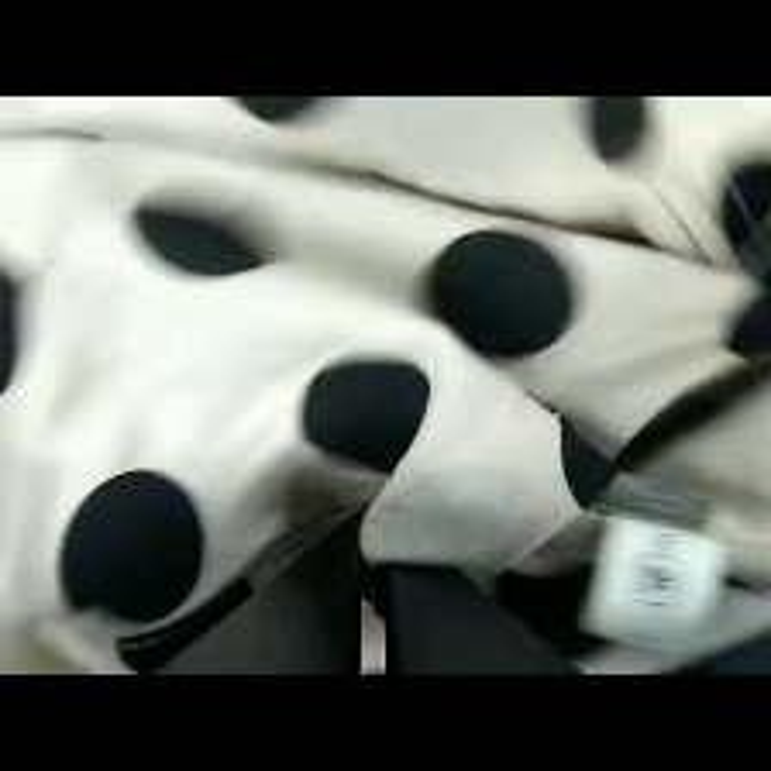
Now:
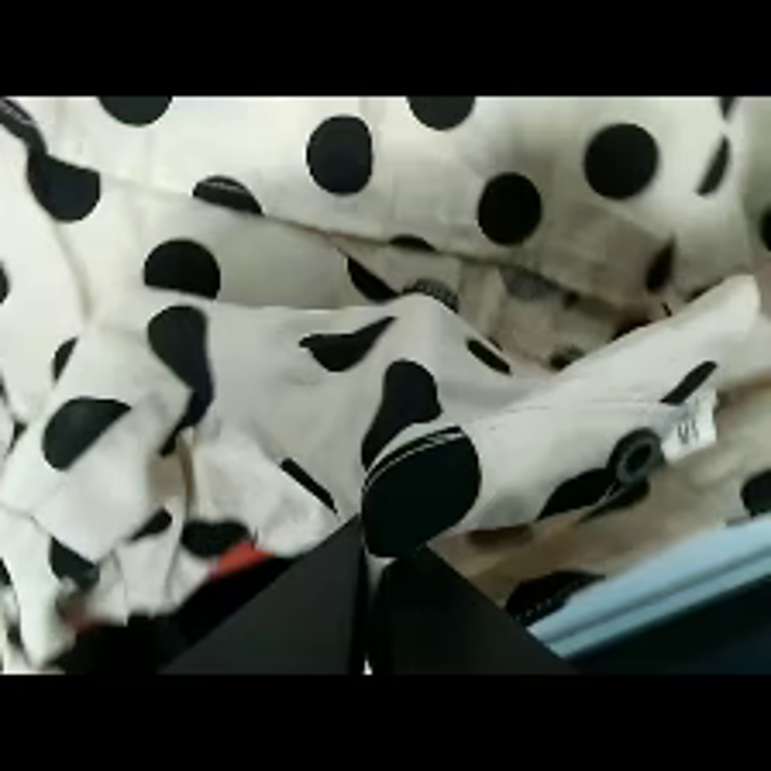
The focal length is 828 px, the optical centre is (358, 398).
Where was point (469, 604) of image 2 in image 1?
on the gripper
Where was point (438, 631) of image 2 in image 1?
on the gripper
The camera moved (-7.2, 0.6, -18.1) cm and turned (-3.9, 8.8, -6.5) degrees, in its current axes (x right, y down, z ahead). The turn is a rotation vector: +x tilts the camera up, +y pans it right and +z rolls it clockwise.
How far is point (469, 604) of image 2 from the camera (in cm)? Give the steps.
In image 1: it moves with the camera, so can't triangulate
Depth by eye ≈ 12.2 cm
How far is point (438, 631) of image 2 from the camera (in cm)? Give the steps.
In image 1: it moves with the camera, so can't triangulate
Depth by eye ≈ 11.4 cm
